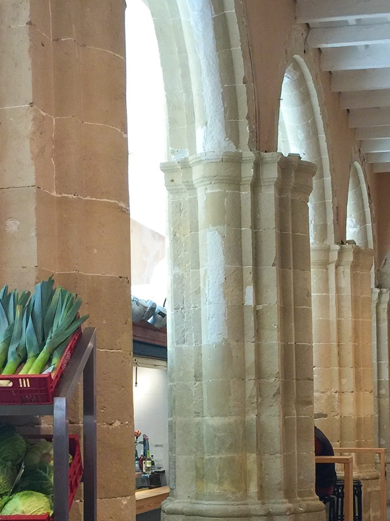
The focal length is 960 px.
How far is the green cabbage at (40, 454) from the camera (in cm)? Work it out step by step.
Edges: (24, 457), (53, 457)
Real span ≈ 9.3 cm
Span in the image = 53 - 24 = 29 px
Distance from the camera = focal length × real span / span in the image = 960 × 9.3 / 29 = 307.9 cm
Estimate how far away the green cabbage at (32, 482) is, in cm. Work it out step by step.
Edges: (12, 490), (53, 490)
Real span ≈ 12.4 cm
Span in the image = 53 - 12 = 41 px
Distance from the camera = focal length × real span / span in the image = 960 × 12.4 / 41 = 290.3 cm
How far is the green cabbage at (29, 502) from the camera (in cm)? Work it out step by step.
Edges: (0, 510), (52, 509)
Real span ≈ 14.9 cm
Span in the image = √((52 - 0)² + (510 - 509)²) = 52 px
Distance from the camera = focal length × real span / span in the image = 960 × 14.9 / 52 = 275.1 cm
